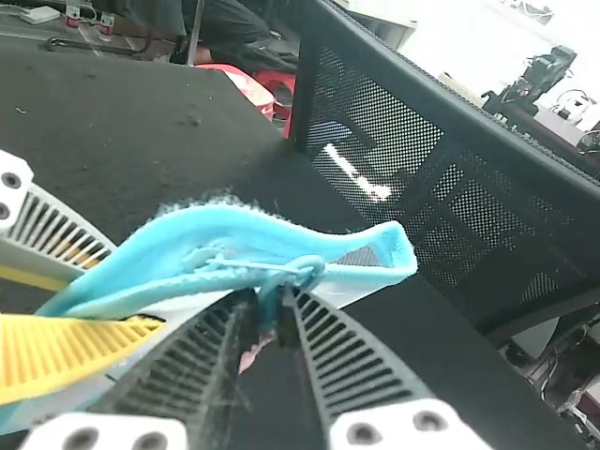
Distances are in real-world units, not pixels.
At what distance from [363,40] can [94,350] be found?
529mm

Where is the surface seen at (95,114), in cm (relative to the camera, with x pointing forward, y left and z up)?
(50.4, 23.5, 12.4)

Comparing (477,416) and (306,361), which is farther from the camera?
(477,416)

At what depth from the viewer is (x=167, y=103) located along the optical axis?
1.911 feet

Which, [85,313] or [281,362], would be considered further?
[281,362]

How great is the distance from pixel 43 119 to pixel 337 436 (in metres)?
0.500

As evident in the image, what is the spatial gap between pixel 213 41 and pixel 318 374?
2098mm

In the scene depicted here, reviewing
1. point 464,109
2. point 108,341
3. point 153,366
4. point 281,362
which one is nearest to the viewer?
point 153,366

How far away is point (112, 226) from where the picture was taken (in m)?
0.391

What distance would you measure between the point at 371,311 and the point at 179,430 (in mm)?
381

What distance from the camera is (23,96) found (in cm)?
48.1

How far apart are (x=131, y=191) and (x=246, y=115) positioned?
26.3cm

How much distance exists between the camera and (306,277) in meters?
0.133

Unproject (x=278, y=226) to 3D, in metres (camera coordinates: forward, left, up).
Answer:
(0.136, 0.005, -0.002)

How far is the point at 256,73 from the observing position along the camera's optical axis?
1969 mm

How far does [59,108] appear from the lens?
488 mm

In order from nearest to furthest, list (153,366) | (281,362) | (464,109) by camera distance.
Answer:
(153,366) → (281,362) → (464,109)

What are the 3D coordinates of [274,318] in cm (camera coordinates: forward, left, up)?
(12.7, 0.6, -2.9)

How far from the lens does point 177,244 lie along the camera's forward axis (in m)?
0.134

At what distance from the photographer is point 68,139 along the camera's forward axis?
0.456m

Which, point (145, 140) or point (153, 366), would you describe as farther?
point (145, 140)

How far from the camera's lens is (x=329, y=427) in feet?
0.260

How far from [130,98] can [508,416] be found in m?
0.561
